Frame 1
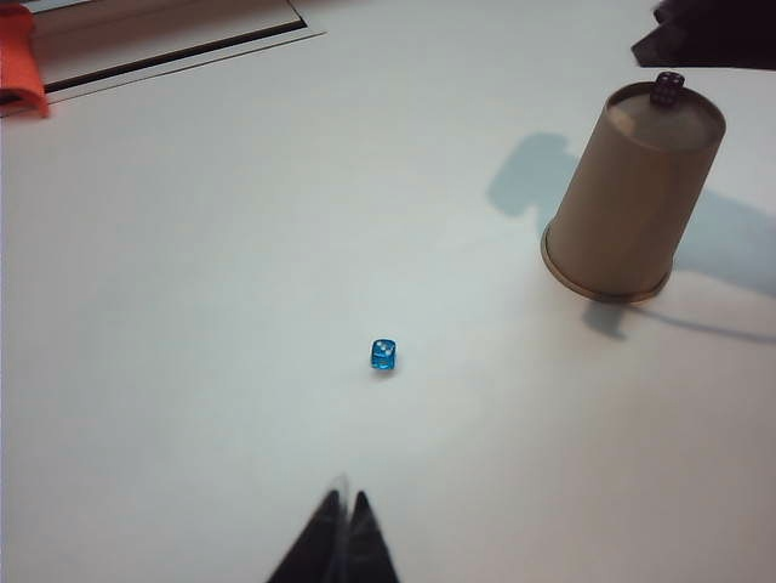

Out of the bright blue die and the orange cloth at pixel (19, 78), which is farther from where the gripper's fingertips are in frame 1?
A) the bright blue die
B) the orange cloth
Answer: B) the orange cloth
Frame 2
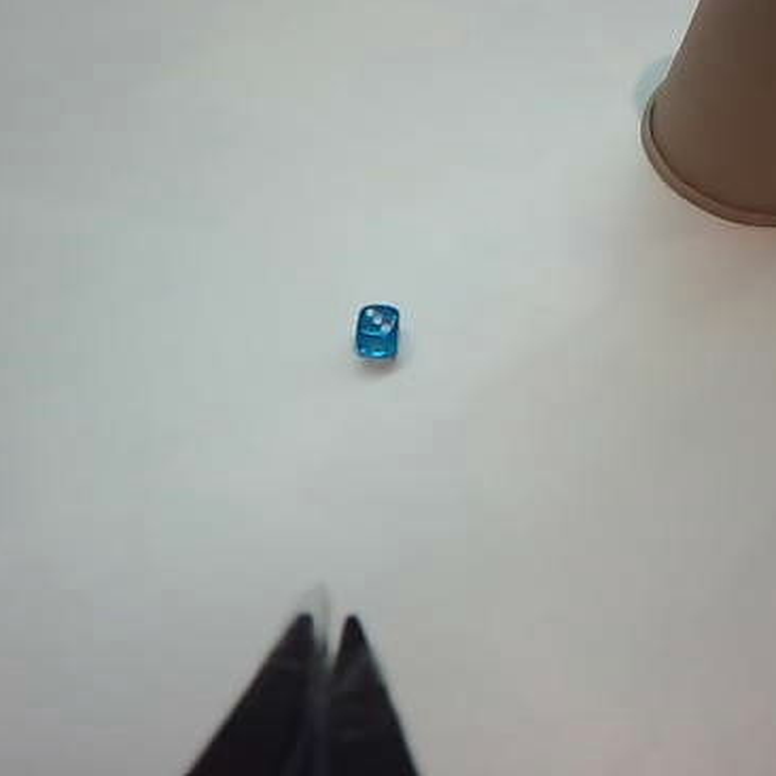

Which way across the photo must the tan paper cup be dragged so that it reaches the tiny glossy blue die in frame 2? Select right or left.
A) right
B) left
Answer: B) left
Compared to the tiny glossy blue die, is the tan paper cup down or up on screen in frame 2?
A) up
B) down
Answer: A) up
